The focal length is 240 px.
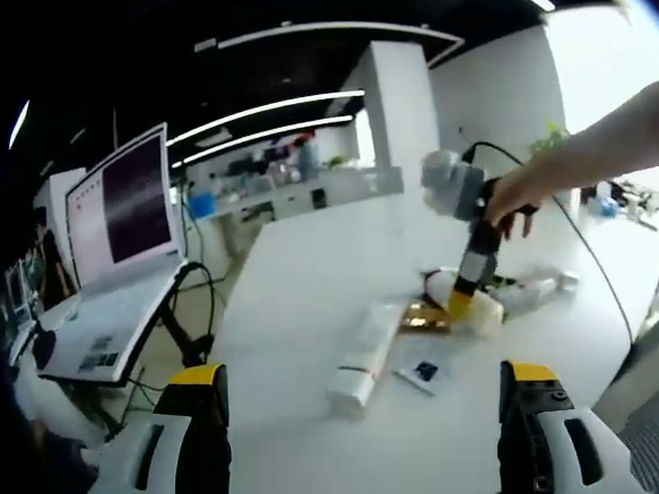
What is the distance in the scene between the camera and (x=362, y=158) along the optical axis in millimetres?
4731

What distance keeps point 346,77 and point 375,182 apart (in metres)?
3.358

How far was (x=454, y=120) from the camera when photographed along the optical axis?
258.6 centimetres

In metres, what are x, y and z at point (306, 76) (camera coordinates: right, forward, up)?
(-0.446, 3.169, 2.768)

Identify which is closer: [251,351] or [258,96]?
[251,351]

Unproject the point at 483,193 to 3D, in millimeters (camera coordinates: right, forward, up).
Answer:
(164, 217, 61)

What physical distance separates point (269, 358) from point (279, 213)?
214.0 cm

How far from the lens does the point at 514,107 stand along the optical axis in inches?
66.17

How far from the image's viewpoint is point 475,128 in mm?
2327

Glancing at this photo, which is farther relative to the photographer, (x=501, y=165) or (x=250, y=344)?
(x=501, y=165)

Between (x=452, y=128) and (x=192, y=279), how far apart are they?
3823 millimetres

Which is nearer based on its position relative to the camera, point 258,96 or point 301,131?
point 258,96

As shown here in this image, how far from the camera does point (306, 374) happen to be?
25.8 centimetres

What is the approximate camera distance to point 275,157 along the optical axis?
4.663 m

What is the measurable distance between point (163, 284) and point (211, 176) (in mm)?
5162

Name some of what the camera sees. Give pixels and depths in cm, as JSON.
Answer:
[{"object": "round white table", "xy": [309, 268], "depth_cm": 54.5}]

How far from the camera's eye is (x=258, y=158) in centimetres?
463.3

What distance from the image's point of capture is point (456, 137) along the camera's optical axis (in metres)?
2.687
